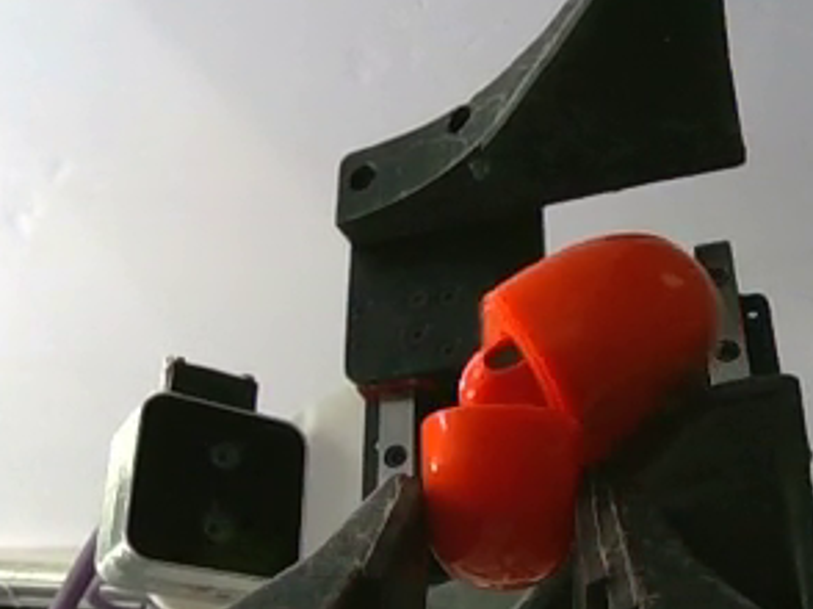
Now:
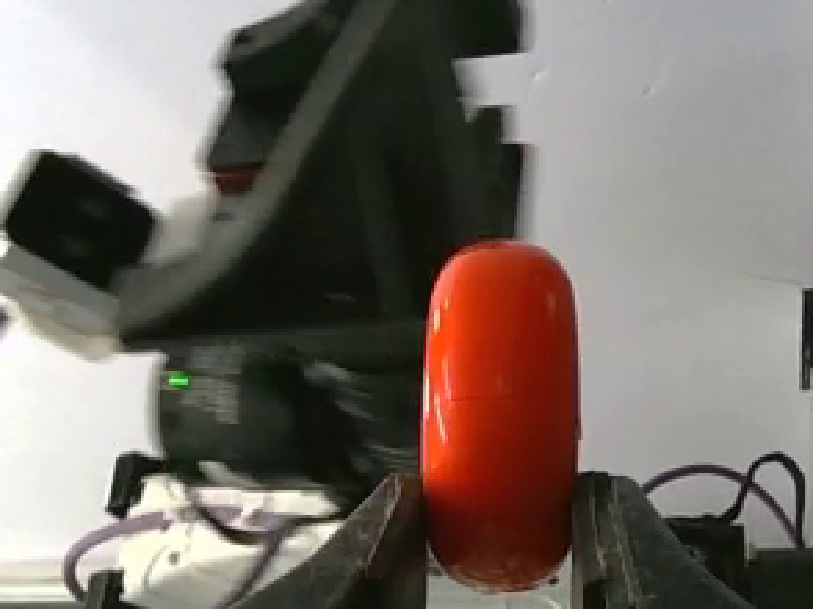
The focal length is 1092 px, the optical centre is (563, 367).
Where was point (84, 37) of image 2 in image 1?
[161, 30]
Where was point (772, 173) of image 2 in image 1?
out of view
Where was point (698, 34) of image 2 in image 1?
[777, 56]
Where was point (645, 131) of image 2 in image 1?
hidden
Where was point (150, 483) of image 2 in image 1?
hidden
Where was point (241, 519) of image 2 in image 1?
hidden
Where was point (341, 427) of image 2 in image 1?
hidden
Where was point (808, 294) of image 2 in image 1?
out of view
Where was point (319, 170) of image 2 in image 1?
moved
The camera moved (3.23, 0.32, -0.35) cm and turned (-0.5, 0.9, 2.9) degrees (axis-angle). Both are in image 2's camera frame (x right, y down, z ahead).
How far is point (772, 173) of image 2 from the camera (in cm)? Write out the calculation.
Match in image 1: out of view, so can't triangulate
Estimated depth ≈ 81.8 cm
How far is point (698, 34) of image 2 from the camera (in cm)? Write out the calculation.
Match in image 1: (777, 56)
Lens distortion: small
With the camera's turn undone = (777, 56) rotated by (0.5, -0.9, -2.9) degrees = (744, 37)
Disparity in x = 744 - 698 = 46 px
Pixels from centre = 744 - 563 = 181 px
Depth = (focal length * move right - pixels from centre * move ahead) / disparity = (1092 * 3.23 - 181 * (-0.35)) / 46 = (3527.16 - (-63.35)) / 46 = 3590.51 / 46 = 78.1 cm
